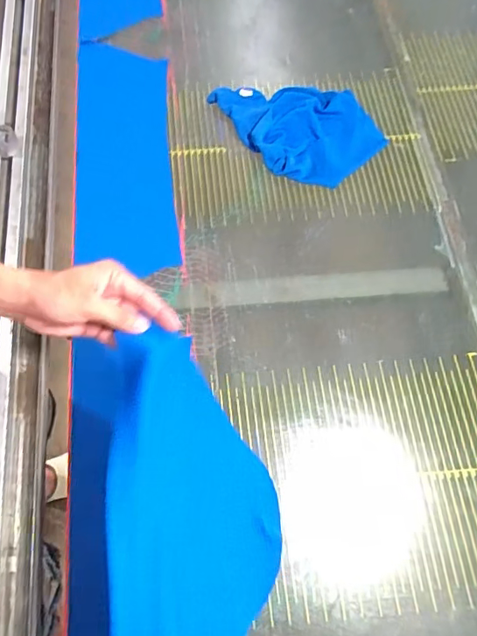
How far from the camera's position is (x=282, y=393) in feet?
2.199

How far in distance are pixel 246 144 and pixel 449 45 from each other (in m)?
0.428

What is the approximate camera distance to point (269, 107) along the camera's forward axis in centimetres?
82.5

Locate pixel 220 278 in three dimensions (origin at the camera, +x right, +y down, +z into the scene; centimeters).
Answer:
(-2.9, -6.1, 73.1)

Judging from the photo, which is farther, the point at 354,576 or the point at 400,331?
the point at 400,331

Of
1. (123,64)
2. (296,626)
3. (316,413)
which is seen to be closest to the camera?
(296,626)

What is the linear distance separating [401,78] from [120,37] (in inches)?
21.17

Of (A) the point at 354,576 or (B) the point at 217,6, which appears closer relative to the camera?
(A) the point at 354,576

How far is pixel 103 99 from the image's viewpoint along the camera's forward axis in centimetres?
95.9

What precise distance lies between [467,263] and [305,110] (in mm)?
348

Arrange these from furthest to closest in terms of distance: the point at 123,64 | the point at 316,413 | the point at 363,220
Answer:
the point at 123,64 > the point at 363,220 > the point at 316,413

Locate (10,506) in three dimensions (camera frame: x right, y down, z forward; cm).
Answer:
(-27.1, 22.0, 58.9)

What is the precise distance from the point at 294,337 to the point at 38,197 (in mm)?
443

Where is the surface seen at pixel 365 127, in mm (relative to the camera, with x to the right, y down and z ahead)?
(206, -319, 833)

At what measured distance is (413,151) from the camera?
0.829 m

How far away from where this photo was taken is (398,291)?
77.2 centimetres

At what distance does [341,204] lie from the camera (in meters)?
0.776

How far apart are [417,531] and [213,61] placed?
2.634 feet

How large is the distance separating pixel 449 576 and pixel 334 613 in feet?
0.447

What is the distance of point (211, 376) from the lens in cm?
66.5

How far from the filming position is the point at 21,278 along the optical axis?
1.481 ft

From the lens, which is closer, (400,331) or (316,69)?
(400,331)

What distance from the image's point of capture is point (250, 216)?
76.5cm
